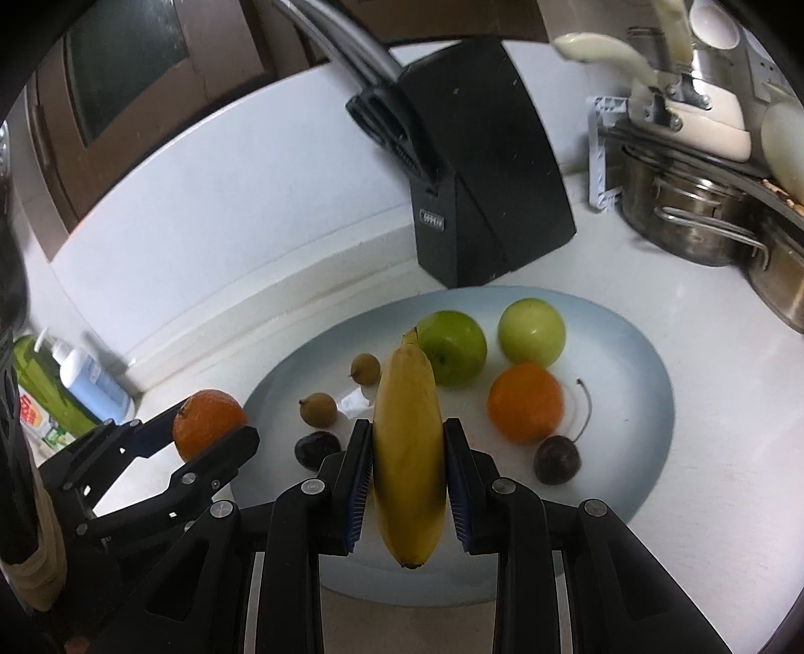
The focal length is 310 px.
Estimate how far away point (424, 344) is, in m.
0.19
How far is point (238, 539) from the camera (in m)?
0.06
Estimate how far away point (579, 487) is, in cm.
14.1
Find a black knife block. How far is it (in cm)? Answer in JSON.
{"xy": [495, 210], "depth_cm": 24.1}
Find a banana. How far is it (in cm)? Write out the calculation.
Location: (408, 432)
Edges: (373, 449), (443, 448)
Size in the image = √((443 − 373)² + (449 − 448)²) = 70 px
Actual size ≈ 2.4 cm
Distance = focal length × actual size / size in the image = 310 × 2.4 / 70 = 10.6 cm
